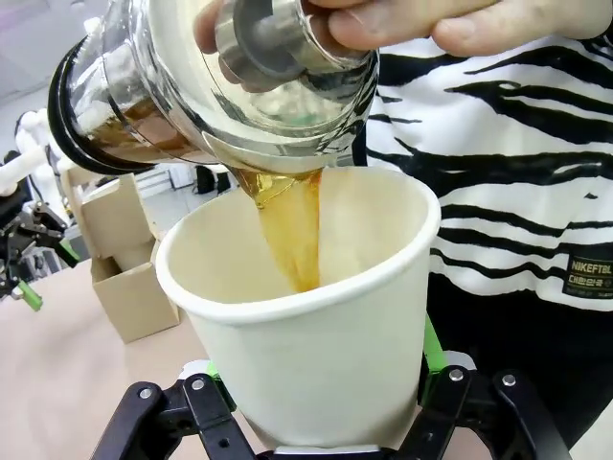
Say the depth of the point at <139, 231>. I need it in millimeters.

441 mm

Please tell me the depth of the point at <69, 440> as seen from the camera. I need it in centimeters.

24.2 cm

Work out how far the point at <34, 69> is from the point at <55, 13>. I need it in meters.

2.007 m

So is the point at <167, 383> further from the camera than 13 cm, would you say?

yes

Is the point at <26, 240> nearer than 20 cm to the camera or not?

no

